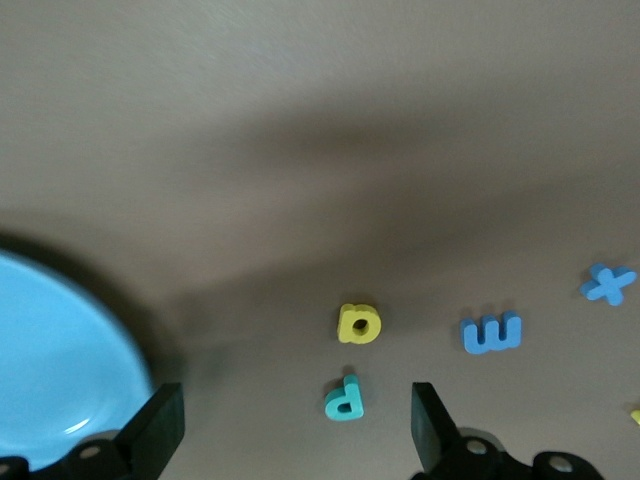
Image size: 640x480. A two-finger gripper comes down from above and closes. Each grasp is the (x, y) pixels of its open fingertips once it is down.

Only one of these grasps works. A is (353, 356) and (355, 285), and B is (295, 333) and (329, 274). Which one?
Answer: A

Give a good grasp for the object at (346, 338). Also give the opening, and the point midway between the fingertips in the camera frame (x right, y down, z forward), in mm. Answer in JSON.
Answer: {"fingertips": [[320, 321], [395, 322]], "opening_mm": 47, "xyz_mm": [22, 48, 239]}

